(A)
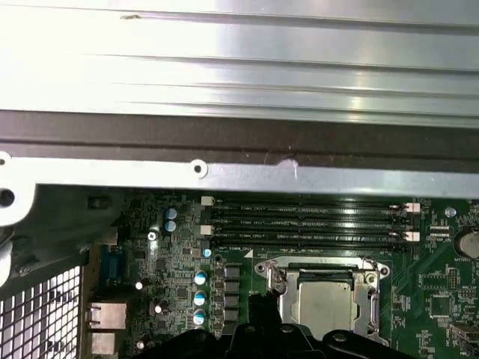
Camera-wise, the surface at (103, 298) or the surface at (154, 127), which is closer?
Weighing the surface at (103, 298) against the surface at (154, 127) for camera distance, the nearer is the surface at (154, 127).
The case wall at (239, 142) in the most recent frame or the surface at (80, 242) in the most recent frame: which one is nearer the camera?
For the case wall at (239, 142) in the most recent frame versus the surface at (80, 242) in the most recent frame, closer to the camera is the case wall at (239, 142) in the most recent frame.
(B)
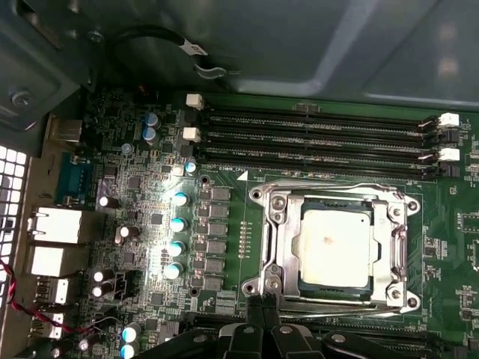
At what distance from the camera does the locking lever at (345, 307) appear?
The locking lever at (345, 307) is at a depth of 16.8 cm.
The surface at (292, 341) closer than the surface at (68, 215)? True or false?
True.
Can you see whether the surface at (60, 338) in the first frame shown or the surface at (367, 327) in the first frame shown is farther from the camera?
For the surface at (60, 338) in the first frame shown versus the surface at (367, 327) in the first frame shown, the deeper object is the surface at (367, 327) in the first frame shown.
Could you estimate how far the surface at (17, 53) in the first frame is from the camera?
The camera sees the surface at (17, 53) in the first frame at a depth of 25.4 cm.
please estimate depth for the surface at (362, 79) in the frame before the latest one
By my estimate, the surface at (362, 79) in the frame before the latest one is 25.6 cm from the camera.
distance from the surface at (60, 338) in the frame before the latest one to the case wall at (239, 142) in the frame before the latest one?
Taking depth into account, the surface at (60, 338) in the frame before the latest one and the case wall at (239, 142) in the frame before the latest one are 16.6 cm apart.
